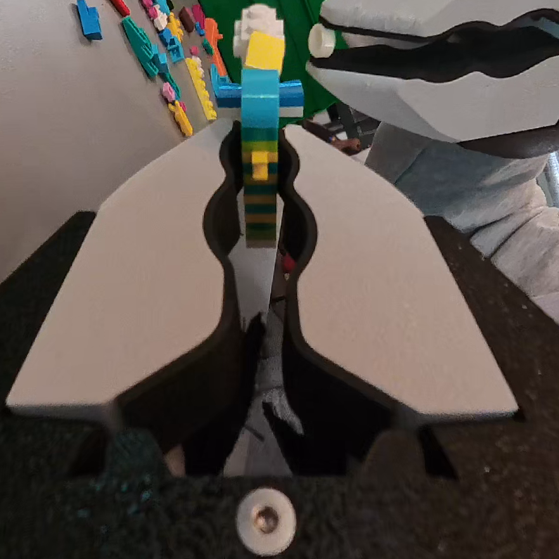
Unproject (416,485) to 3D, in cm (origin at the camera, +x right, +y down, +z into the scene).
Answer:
(1.4, 2.0, 5.9)

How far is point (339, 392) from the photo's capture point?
74mm

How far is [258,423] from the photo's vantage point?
0.866ft

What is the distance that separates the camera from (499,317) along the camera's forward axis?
0.080 m

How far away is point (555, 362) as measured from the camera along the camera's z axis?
7.5cm

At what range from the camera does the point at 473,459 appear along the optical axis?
6.5cm

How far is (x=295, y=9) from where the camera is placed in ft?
1.517

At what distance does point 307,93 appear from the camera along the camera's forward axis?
1.657 feet

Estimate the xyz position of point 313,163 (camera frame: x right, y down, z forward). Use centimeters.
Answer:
(0.7, -2.6, 10.6)

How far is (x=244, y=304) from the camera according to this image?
0.311 metres

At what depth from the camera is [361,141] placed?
2.802 m

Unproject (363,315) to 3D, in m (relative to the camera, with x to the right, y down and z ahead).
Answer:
(0.012, 0.004, 0.079)
